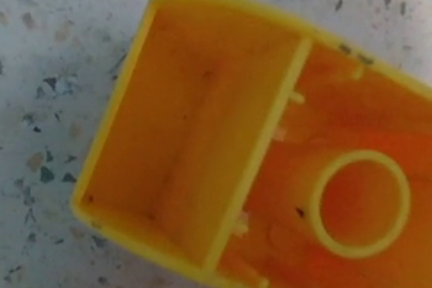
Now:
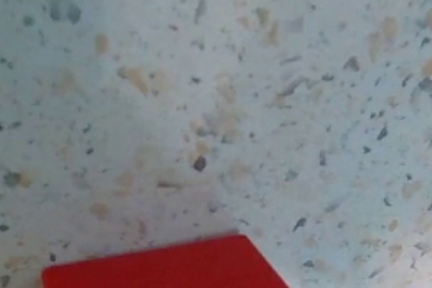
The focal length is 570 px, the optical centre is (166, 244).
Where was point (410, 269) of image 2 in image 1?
out of view
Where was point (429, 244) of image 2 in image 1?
out of view
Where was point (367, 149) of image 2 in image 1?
out of view
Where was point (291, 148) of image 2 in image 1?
out of view
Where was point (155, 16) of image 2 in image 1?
out of view
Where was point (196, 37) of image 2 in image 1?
out of view
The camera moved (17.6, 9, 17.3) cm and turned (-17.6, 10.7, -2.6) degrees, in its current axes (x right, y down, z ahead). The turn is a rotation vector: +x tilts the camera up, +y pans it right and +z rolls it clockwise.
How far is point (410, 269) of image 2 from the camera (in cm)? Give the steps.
Match in image 1: out of view, so can't triangulate
Estimated depth ~ 10.6 cm
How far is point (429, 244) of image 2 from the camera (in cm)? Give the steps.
Match in image 1: out of view, so can't triangulate
Estimated depth ~ 10.5 cm
